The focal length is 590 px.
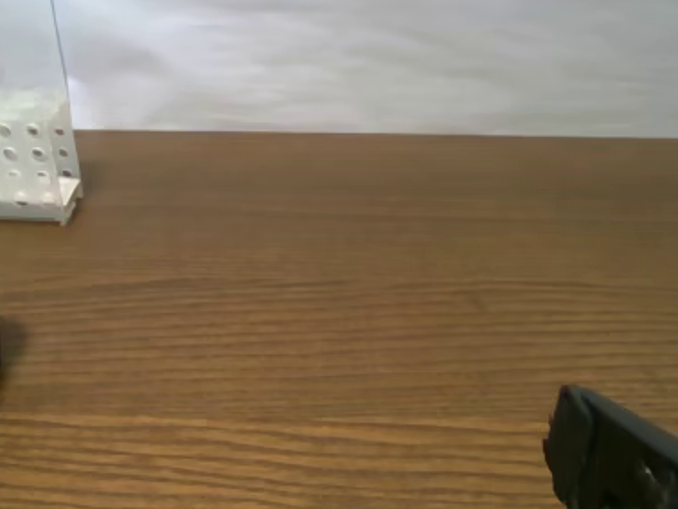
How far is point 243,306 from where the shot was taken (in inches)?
14.78

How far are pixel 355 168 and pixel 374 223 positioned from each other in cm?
9.9

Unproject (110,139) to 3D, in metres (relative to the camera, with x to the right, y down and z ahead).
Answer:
(-0.233, -0.117, 0.572)

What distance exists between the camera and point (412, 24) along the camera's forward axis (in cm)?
57.1

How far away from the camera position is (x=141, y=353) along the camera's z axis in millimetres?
333

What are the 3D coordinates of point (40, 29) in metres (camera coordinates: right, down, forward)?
(-0.289, -0.219, 0.532)

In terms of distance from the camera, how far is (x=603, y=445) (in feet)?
0.278

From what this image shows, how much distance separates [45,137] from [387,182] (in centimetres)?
28.8

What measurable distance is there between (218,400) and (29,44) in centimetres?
43.6

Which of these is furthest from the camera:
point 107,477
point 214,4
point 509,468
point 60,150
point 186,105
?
point 186,105

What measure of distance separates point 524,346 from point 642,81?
15.50 inches

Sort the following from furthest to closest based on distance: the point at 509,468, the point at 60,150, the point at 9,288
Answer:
the point at 60,150
the point at 9,288
the point at 509,468

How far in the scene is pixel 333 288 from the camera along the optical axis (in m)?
0.400

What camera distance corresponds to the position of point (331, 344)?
355 mm

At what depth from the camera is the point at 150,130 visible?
1.953 feet

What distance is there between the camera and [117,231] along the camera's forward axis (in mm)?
437

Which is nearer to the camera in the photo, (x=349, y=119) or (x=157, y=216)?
(x=157, y=216)

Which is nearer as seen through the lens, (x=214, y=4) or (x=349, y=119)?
(x=214, y=4)

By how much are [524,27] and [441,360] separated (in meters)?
0.381

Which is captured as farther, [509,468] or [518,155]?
[518,155]

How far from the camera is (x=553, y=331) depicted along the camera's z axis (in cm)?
38.2

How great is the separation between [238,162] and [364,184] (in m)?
0.121

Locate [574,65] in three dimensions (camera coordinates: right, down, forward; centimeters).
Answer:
(23.1, -18.8, 60.9)
